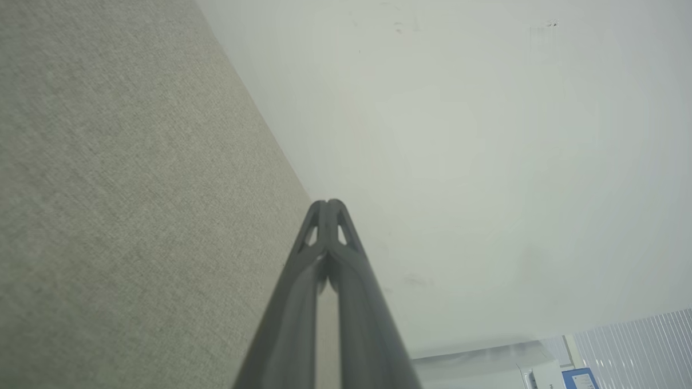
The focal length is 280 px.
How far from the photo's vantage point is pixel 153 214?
176 mm

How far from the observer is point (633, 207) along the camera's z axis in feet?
2.407

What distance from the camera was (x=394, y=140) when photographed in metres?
0.621

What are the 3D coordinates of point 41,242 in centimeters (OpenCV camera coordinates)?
(-14.0, 2.2, 11.8)

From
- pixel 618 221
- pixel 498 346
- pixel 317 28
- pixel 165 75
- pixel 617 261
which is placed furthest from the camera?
pixel 498 346

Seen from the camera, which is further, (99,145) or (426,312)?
(426,312)

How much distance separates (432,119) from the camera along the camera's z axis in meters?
0.594

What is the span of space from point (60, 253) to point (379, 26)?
21.12 inches

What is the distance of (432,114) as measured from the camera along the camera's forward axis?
0.587 m

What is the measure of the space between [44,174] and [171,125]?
10.1cm

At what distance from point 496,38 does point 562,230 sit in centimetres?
56.2

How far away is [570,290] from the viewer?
2.972ft

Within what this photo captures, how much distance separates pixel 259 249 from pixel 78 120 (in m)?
0.178

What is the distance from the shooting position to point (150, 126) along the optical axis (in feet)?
0.638

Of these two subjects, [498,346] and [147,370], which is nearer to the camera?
[147,370]

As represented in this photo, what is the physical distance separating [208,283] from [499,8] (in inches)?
23.94

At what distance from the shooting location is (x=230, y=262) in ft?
0.767

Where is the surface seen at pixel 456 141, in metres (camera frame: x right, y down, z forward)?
(0.242, -0.118, 0.619)

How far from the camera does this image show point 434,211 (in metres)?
0.731

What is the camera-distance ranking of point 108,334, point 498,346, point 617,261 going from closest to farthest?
1. point 108,334
2. point 617,261
3. point 498,346

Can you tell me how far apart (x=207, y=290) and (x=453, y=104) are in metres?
0.555

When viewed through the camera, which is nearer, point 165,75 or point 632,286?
point 165,75

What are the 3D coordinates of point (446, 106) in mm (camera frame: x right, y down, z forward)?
(206, -181, 577)
